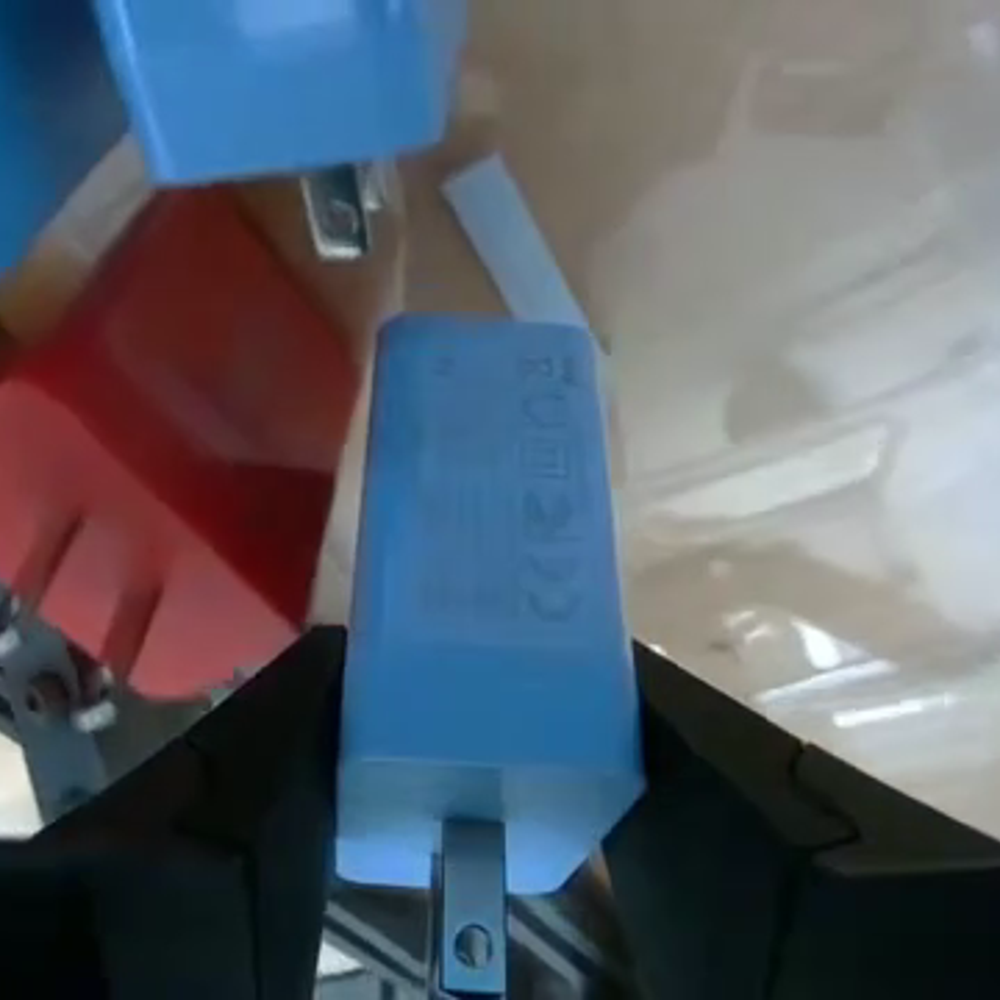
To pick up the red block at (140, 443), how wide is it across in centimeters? approx. 4.1cm
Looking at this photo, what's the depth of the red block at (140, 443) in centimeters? approx. 9.4cm
